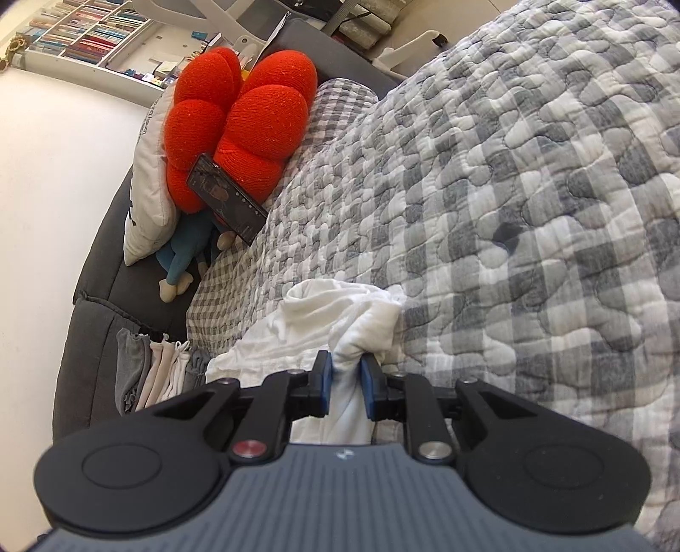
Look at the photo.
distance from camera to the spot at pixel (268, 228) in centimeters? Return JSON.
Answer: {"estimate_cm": 42.1}
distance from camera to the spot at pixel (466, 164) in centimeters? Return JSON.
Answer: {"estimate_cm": 16.0}
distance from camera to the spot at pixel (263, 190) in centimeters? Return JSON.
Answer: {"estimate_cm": 47.8}
